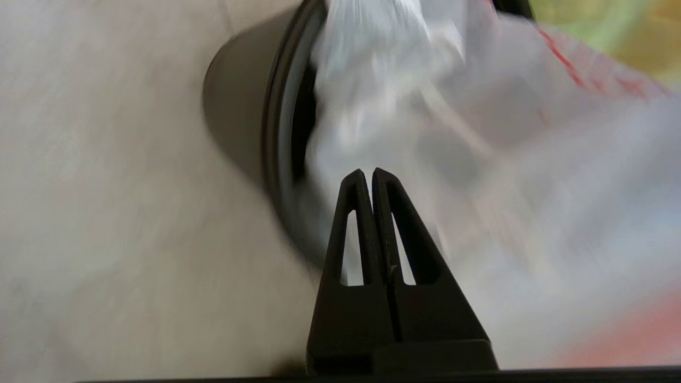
Which of these is closer to the viewer: point column 59, row 143 or point column 167, row 250? Reply in plain English. Point column 59, row 143 is closer.
How far does the camera sit from point column 224, row 241? Round it. Reply in plain English. The depth is 18 inches.
Looking at this photo, what's the depth of point column 660, row 53? Round it. Reply in plain English. Roughly 19 inches from the viewpoint.
Range to point column 99, row 167? Round it. Reply in plain English. Close to 14 inches.
Estimate depth: point column 154, row 244. Round it. Reply in plain English. About 16 inches from the camera.
Estimate the real-world distance between point column 99, row 167 and point column 224, row 241. Round it. Reply in plain English. Roughly 6 inches in a straight line.
